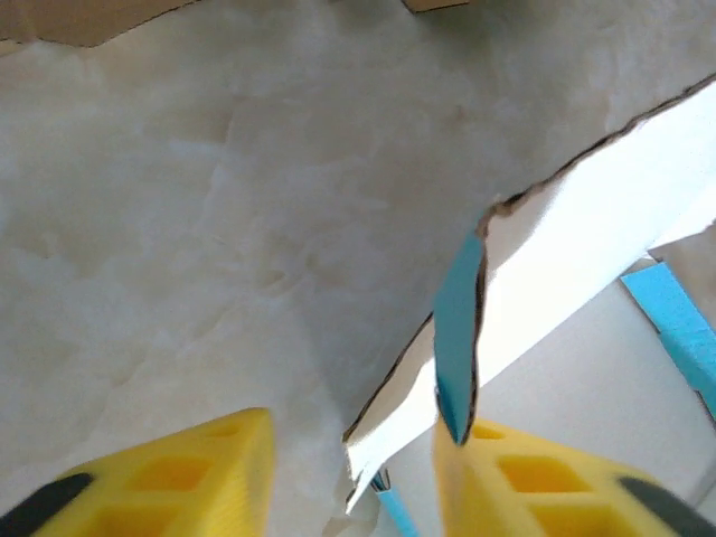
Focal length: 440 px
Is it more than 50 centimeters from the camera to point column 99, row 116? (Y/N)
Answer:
N
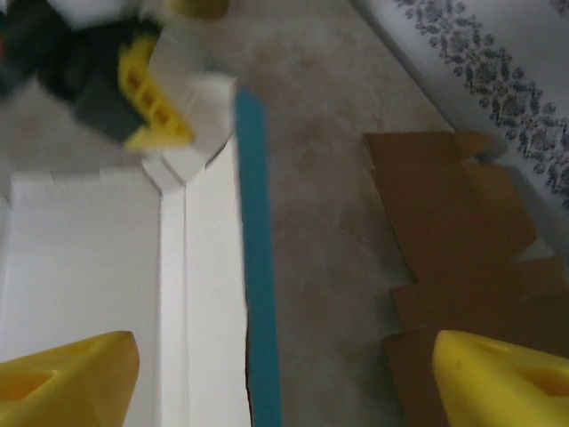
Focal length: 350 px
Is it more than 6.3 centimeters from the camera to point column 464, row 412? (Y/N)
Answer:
Y
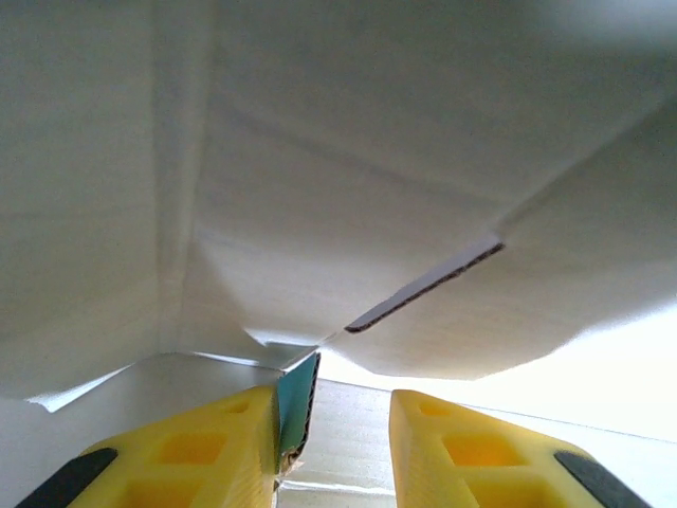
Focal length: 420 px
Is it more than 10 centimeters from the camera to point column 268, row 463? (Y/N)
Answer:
N
